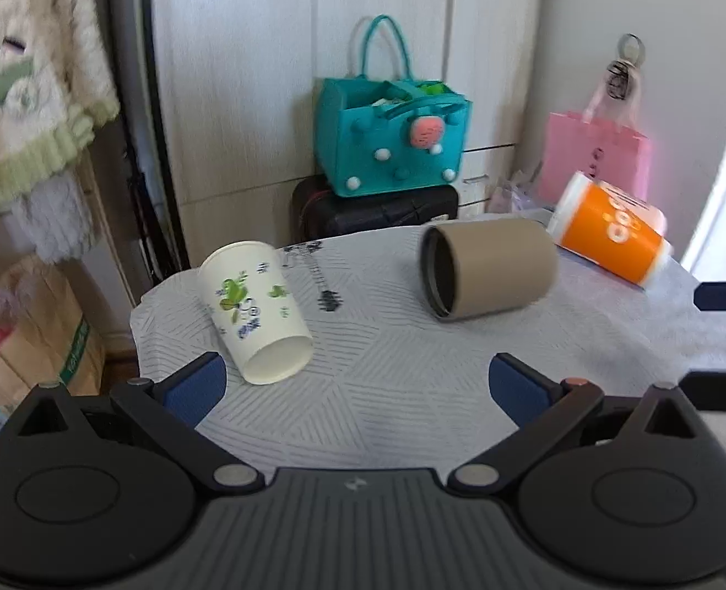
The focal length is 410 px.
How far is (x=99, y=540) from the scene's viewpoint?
0.04 m

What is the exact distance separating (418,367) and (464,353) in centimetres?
4.0

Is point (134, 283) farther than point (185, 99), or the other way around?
point (134, 283)

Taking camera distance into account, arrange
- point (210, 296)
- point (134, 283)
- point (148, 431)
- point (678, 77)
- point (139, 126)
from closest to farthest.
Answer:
point (148, 431) < point (210, 296) < point (678, 77) < point (139, 126) < point (134, 283)

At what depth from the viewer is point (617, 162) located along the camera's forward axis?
82.0cm

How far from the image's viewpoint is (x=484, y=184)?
49.31 inches

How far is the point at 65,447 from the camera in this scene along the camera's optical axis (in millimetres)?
58

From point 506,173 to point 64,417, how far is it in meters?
1.39

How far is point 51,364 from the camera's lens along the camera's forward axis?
64.6 cm

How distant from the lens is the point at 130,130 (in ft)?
2.80

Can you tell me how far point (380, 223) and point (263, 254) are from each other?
56.6 cm

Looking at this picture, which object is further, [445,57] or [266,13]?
[445,57]

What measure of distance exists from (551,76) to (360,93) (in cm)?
64.6

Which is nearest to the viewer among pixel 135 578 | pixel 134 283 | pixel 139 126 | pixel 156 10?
pixel 135 578

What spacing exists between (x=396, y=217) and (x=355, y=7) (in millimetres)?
467

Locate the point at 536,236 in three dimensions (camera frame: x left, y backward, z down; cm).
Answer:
(-14.3, -31.6, -4.6)

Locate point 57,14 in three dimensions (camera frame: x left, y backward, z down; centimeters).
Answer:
(49.8, -40.3, -44.3)

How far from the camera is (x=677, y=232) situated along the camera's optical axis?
774mm

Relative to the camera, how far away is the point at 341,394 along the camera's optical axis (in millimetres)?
274

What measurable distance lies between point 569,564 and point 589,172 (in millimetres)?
1100

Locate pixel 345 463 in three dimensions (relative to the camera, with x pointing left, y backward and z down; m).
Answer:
(0.010, -0.234, 0.102)

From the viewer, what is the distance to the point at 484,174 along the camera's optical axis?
1.23 metres

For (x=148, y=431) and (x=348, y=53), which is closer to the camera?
(x=148, y=431)
